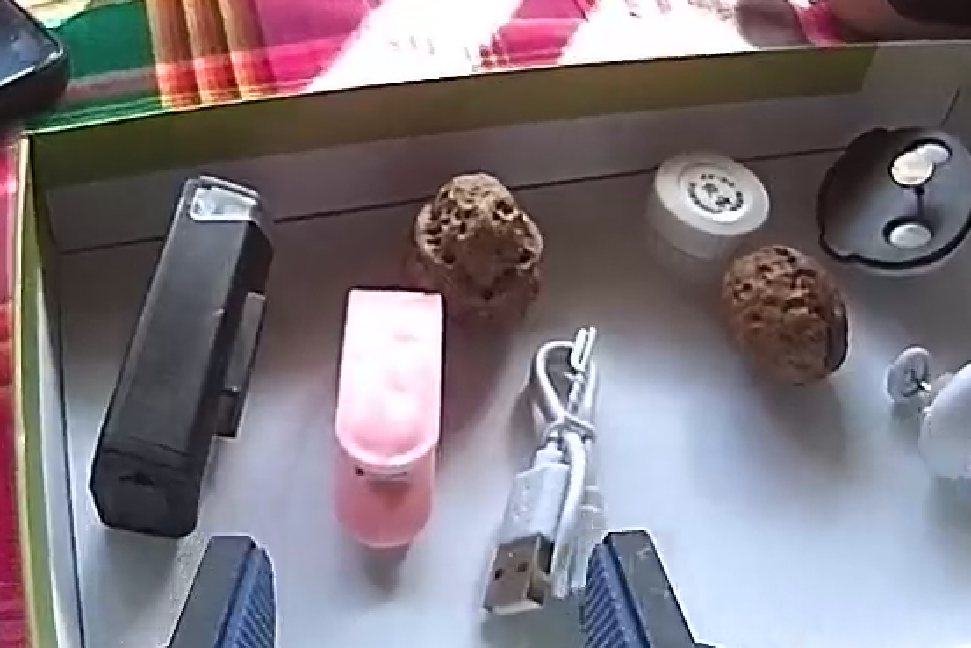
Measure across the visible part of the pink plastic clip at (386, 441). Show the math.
Real size ≈ 4.7 cm
Opposite edges: (384, 548), (391, 290)
Size in pixels = √((391 − 384)² + (548 − 290)²) = 258 px
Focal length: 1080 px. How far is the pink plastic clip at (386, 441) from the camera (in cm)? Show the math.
Distance = focal length × real size ÷ size in pixels = 1080 × 4.7 ÷ 258 = 19.7 cm
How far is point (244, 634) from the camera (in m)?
0.11
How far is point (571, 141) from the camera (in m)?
0.24
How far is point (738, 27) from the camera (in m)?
0.31
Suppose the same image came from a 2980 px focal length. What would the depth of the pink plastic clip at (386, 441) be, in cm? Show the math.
Distance = focal length × real size ÷ size in pixels = 2980 × 4.7 ÷ 258 = 54.3 cm
